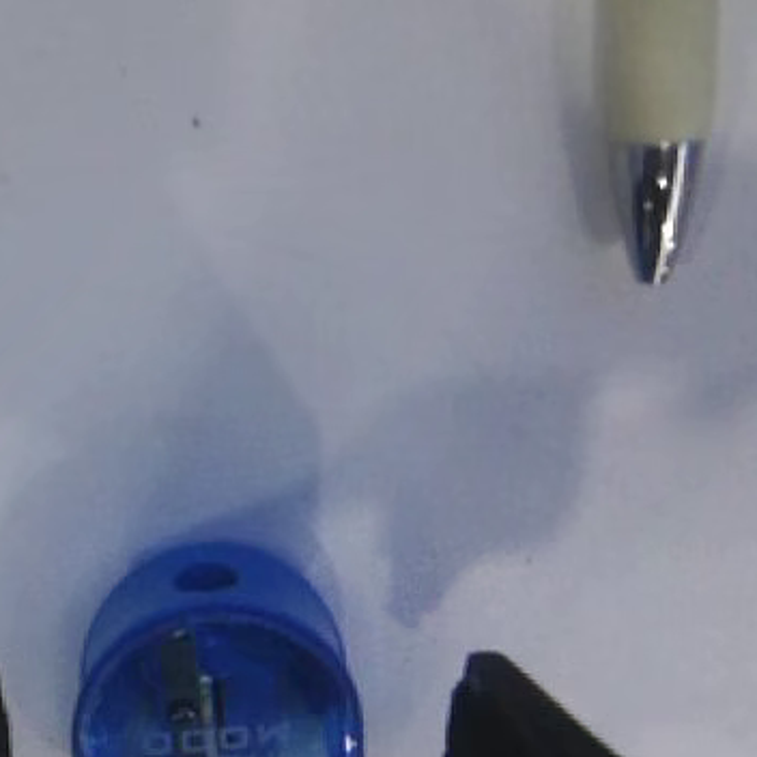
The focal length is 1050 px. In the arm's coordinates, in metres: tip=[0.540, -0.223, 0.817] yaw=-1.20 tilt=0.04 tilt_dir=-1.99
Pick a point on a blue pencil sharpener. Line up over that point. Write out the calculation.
Blue pencil sharpener: pixel (216, 710)
Going straight down, the gripper lands at: (222, 667)
Error right in the image ≈ -0.001 m
Error up in the image ≈ -0.006 m
Image right, in the arm's axes = (cos(yaw), sin(yaw)) = (cos(-1.20), sin(-1.20)) = (0.362, -0.932)
Image up, in the arm's axes = (-sin(yaw), cos(yaw)) = (0.932, 0.362)
Move = error right × image right + error up × image up = -0.001 × (0.362, -0.932) + (-0.006) × (0.932, 0.362) = (-0.006, -0.001) m
Target = tip + move = (0.540, -0.223) + (-0.006, -0.001) = (0.534, -0.224) m
Length of the move = √((-0.006)² + (-0.001)²) = 0.006 m
Lined up before moving (within 0.02 m)? 0.006 < 0.02, so yes
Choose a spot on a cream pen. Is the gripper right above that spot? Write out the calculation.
Cream pen: pixel (659, 121)
Going straight down, the gripper lands at: (222, 667)
Error right in the image ≈ 0.047 m
Error up in the image ≈ 0.059 m
Image right, in the arm's axes = (cos(yaw), sin(yaw)) = (cos(-1.20), sin(-1.20)) = (0.362, -0.932)
Image up, in the arm's axes = (-sin(yaw), cos(yaw)) = (0.932, 0.362)
Move = error right × image right + error up × image up = 0.047 × (0.362, -0.932) + 0.059 × (0.932, 0.362) = (0.072, -0.022) m
Target = tip + move = (0.540, -0.223) + (0.072, -0.022) = (0.612, -0.245) m
Length of the move = √(0.072² + (-0.022)²) = 0.075 m
Lined up (within 0.02 m)? 0.075 ≥ 0.02, so no
